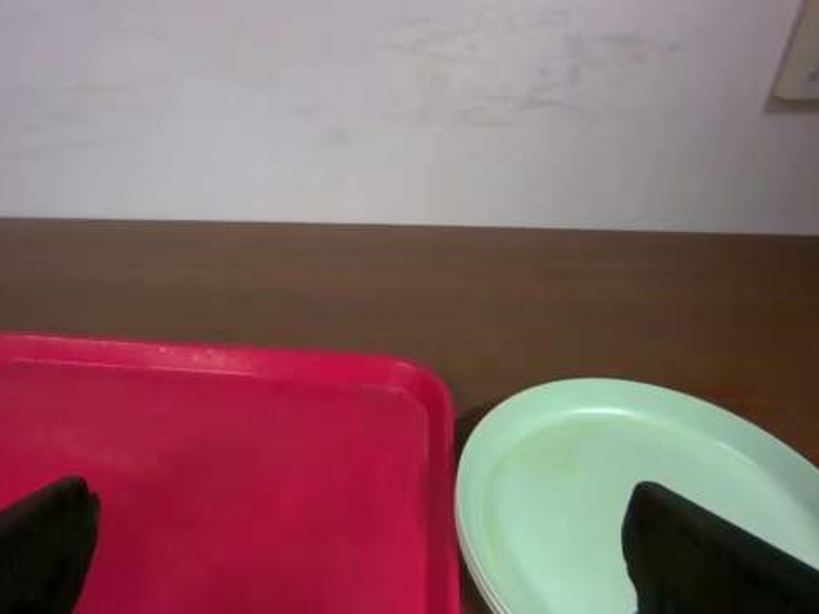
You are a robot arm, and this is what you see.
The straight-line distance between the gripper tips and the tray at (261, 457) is 24.3 centimeters.
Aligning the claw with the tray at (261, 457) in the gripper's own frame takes 5.7 centimeters to the left and 14.6 centimeters down.
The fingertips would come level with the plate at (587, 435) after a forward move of 19.2 centimeters.
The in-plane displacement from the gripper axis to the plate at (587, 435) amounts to 13.4 centimeters to the right and 13.3 centimeters down.
